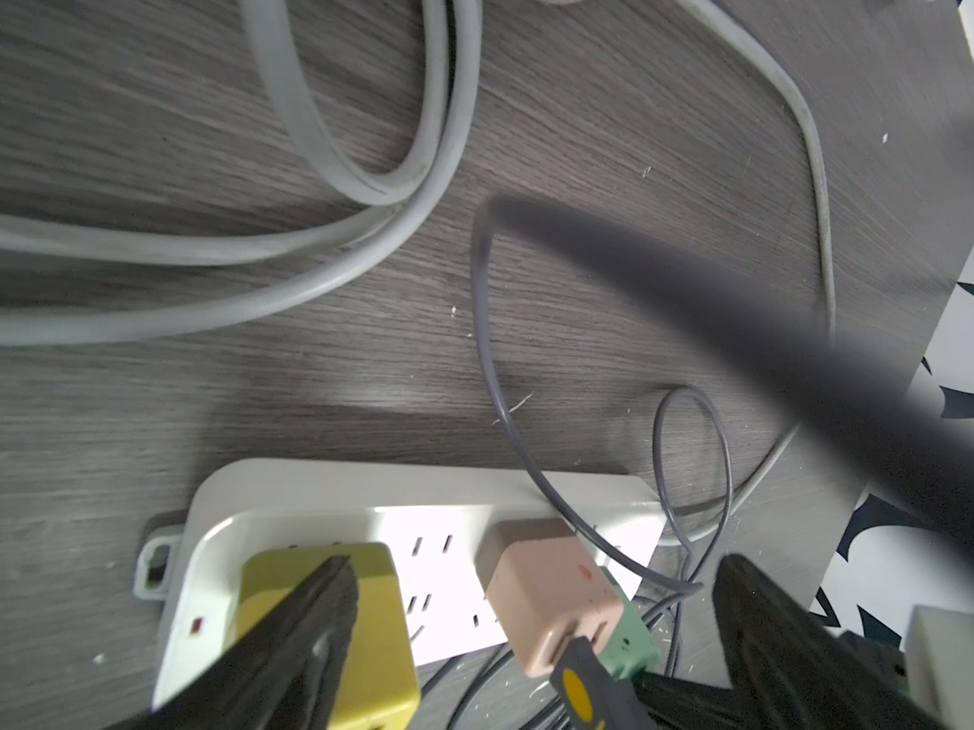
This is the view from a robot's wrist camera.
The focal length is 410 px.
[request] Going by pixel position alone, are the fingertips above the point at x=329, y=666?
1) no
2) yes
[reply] 2
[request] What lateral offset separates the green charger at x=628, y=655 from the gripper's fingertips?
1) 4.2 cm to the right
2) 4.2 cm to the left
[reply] 1
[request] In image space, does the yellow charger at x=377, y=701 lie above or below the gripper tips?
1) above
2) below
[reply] 2
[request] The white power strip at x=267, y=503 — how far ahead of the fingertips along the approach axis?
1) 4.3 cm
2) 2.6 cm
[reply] 2
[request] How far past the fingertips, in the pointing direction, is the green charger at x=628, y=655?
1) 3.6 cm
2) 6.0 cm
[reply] 1
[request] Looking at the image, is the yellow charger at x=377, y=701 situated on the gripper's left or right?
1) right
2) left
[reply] 2
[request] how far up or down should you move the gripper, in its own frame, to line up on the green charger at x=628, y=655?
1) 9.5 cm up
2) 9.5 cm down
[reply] 2
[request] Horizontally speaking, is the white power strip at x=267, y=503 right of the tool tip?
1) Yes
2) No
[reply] 2
